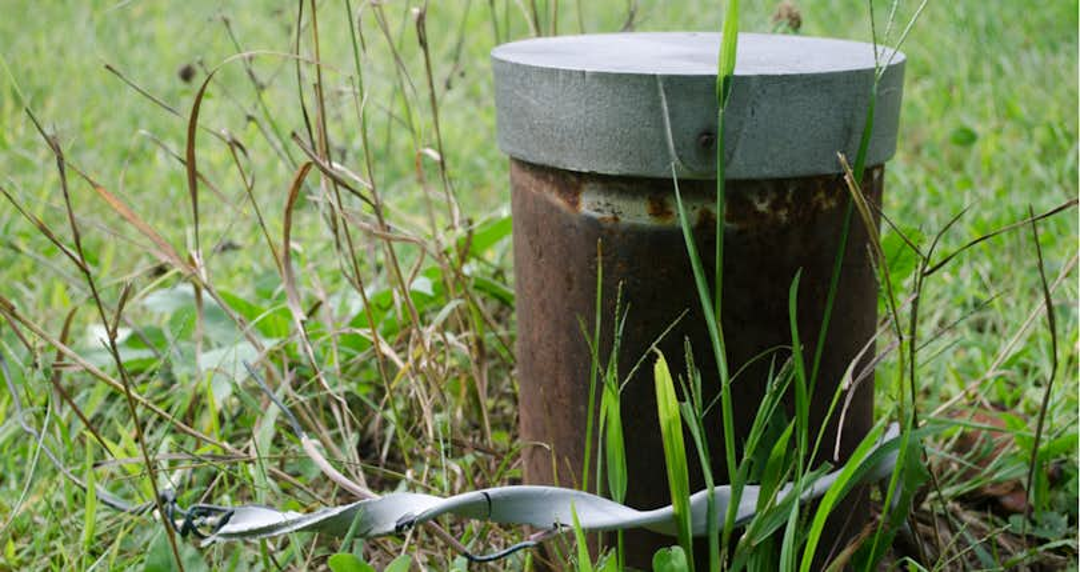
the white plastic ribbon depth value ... 77 cm.
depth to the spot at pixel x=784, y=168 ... 75 cm.
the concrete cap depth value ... 74 cm.
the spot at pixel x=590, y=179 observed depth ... 78 cm.
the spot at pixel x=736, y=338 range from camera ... 79 cm.
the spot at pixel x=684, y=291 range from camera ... 78 cm.
